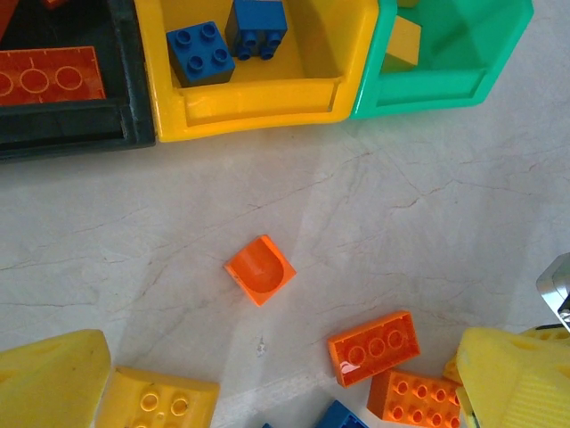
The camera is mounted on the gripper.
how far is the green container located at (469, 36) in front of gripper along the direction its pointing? 21.5 centimetres.
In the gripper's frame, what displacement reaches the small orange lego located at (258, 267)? 1.4 centimetres left, then 5.2 centimetres down, then 11.2 centimetres forward.
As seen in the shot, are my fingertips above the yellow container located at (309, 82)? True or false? False.
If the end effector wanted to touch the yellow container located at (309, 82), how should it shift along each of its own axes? 1.7 centimetres right, then 5.3 centimetres up, then 14.7 centimetres forward.
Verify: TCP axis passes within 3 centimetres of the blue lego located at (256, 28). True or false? False.
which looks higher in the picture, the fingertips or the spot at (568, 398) The fingertips.
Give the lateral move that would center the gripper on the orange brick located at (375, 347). 6.5 centimetres right.
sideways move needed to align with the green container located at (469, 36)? 13.8 centimetres right.
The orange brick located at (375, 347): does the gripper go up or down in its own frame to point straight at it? Down.
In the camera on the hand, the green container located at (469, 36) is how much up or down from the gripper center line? 7.9 centimetres up.
